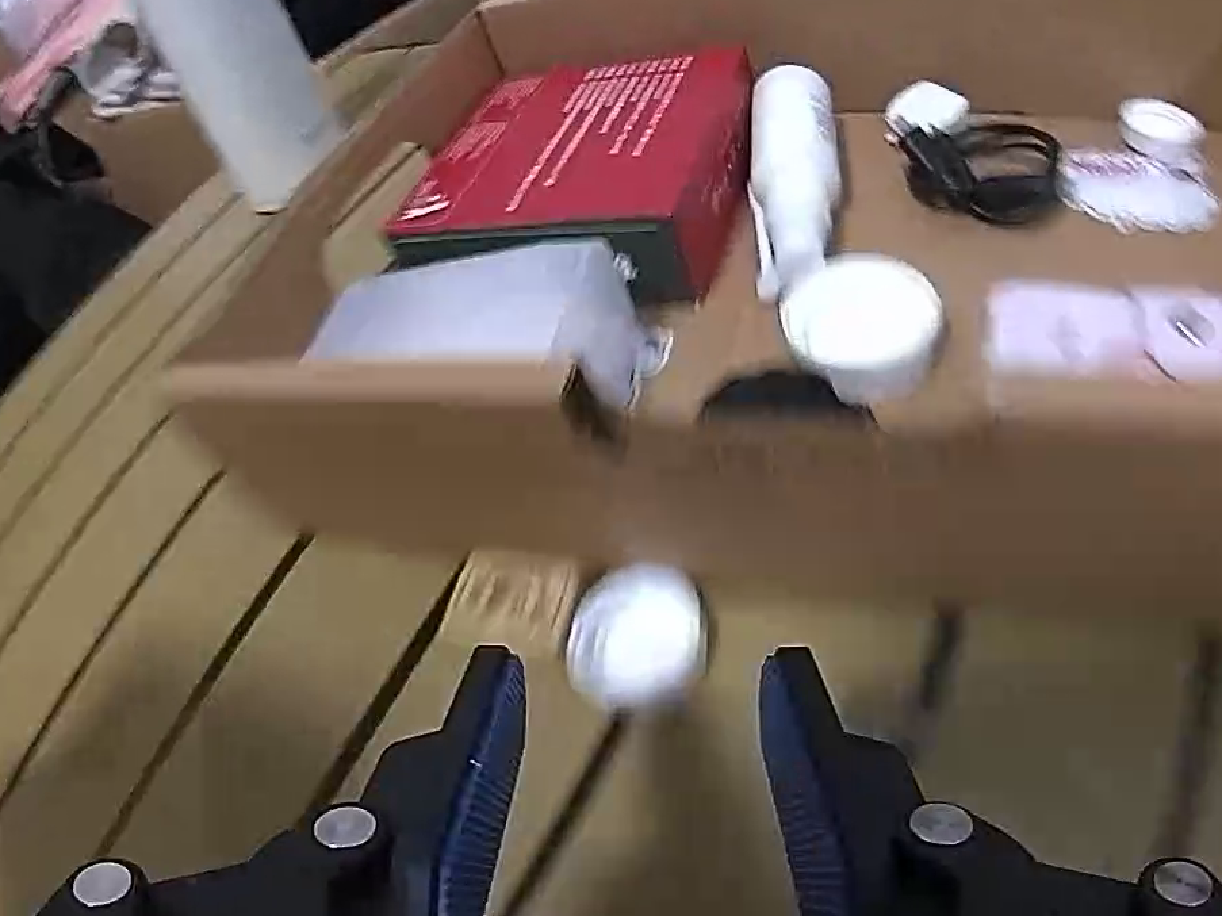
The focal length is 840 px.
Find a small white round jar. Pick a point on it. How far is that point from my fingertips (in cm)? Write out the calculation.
Where the fingertips would meet: at (647, 685), depth ≈ 12.9 cm
Small white round jar: at (640, 647), depth ≈ 17.2 cm
Forward = object depth − fingertip depth = 17.2 − 12.9 = 4.3 cm
Right of the fingertips ≈ -0.1 cm
Down from the fingertips ≈ 0.4 cm
Straight-line distance = √(forward² + right² + down²) = √(4.3² + (-0.1)² + 0.4²) = 4.3 cm
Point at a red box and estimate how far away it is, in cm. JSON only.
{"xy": [590, 153], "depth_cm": 24.9}
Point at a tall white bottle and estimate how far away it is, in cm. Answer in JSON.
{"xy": [211, 11], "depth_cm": 29.7}
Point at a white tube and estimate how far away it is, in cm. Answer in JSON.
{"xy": [793, 160], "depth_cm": 24.0}
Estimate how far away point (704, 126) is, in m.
0.244
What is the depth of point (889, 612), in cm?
17.0
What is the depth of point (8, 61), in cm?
100.8
